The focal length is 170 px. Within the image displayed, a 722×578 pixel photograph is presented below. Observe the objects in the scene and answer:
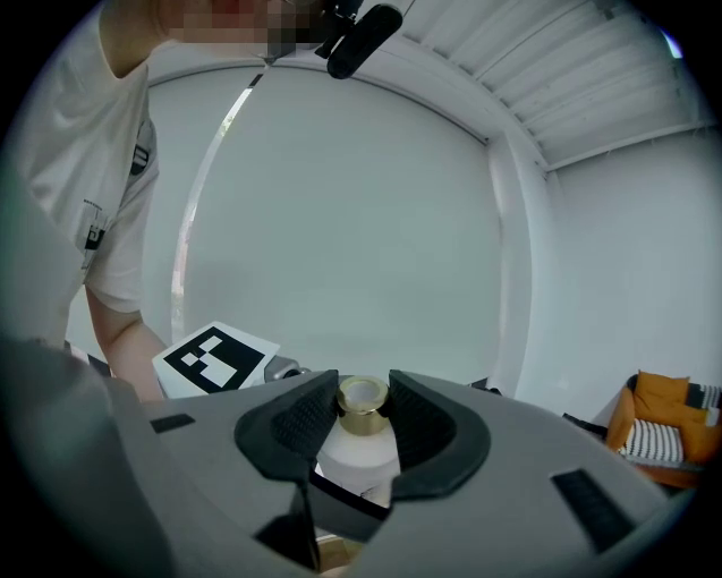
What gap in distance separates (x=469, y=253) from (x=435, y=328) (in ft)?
1.611

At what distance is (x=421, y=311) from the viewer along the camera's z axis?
2.559ft

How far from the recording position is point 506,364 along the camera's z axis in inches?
36.07

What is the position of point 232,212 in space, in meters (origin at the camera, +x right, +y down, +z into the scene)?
(-0.492, -0.292, 0.537)

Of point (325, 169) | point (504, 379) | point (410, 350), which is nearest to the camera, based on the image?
point (325, 169)

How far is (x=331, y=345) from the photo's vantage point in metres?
0.653

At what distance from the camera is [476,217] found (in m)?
0.924

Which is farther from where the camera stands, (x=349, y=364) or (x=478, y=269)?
(x=478, y=269)

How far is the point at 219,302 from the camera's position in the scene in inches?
20.78

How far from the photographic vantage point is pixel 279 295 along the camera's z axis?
23.51 inches

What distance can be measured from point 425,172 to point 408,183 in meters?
0.159

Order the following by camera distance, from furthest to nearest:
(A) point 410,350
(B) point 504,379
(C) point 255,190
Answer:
(B) point 504,379
(A) point 410,350
(C) point 255,190

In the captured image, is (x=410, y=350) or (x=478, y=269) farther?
(x=478, y=269)

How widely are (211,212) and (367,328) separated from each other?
0.786 m

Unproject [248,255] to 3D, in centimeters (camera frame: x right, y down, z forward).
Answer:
(-41.3, -12.2, 56.1)

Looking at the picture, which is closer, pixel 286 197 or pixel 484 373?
pixel 286 197

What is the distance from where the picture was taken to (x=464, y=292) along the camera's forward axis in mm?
874

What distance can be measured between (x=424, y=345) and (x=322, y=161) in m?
0.973

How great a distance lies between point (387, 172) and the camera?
73.0cm

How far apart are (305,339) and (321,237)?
1.305 feet

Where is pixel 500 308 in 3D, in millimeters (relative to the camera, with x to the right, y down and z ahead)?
(975, 141, 998)

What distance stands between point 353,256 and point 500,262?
1065mm

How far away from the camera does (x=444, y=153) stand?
2.812ft
